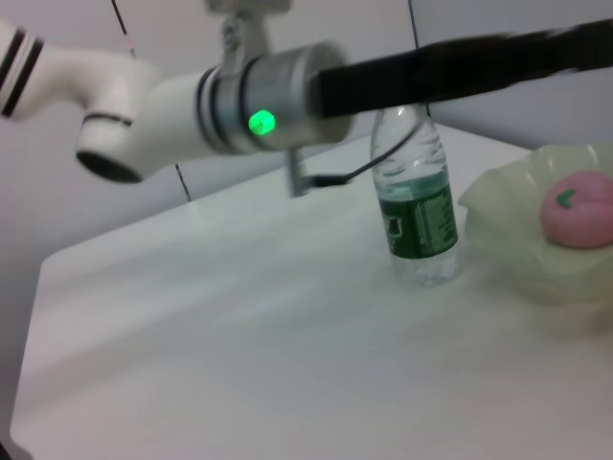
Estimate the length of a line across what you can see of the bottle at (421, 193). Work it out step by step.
Actual size ≈ 5.8 cm
Endpoints: (378, 201), (450, 189)
Size in pixels = √((450 − 378)² + (201 − 189)²) = 73 px
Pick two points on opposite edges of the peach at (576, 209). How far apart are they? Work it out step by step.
Actual size ≈ 6.5 cm
Endpoints: (576, 172), (576, 248)
Size in pixels = 248 − 172 = 76 px
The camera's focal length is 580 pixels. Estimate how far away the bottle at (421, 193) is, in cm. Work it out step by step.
Depth = focal length × actual size / size in pixels = 580 × 5.8 / 73 = 46.1 cm
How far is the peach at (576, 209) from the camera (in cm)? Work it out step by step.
Depth = focal length × actual size / size in pixels = 580 × 6.5 / 76 = 49.6 cm
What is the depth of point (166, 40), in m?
0.792
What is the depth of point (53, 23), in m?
0.738
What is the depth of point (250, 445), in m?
0.383
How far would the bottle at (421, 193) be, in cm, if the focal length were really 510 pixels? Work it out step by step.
Depth = focal length × actual size / size in pixels = 510 × 5.8 / 73 = 40.5 cm
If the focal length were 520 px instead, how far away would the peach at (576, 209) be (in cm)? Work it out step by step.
Depth = focal length × actual size / size in pixels = 520 × 6.5 / 76 = 44.5 cm
